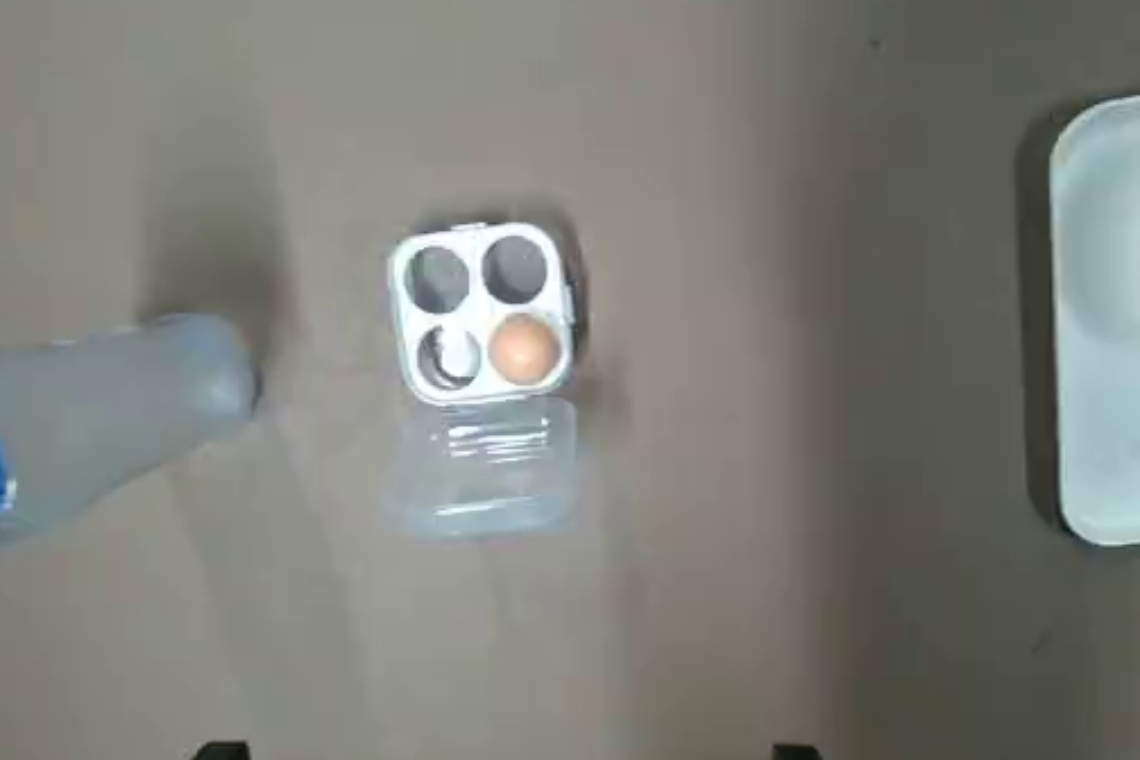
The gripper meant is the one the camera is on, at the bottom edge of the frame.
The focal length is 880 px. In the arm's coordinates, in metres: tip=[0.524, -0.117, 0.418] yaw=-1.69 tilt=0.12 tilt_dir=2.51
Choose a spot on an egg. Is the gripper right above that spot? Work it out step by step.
Egg: at (522, 343)
Going straight down, the gripper lands at: (601, 397)
Gap right in the image ~ -0.044 m
Gap up in the image ~ 0.039 m
Image right, in the arm's axes = (cos(yaw), sin(yaw)) = (cos(-1.69), sin(-1.69)) = (-0.119, -0.993)
Image up, in the arm's axes = (-sin(yaw), cos(yaw)) = (0.993, -0.119)
Move = gap right * image right + gap up * image up = -0.044 * (-0.119, -0.993) + 0.039 * (0.993, -0.119) = (0.044, 0.039) m
Target = tip + move = (0.524, -0.117) + (0.044, 0.039) = (0.568, -0.078) m
Distance to move = sqrt(0.044**2 + 0.039**2) = 0.059 m
Lined up (within 0.02 m)? 0.059 >= 0.02, so no
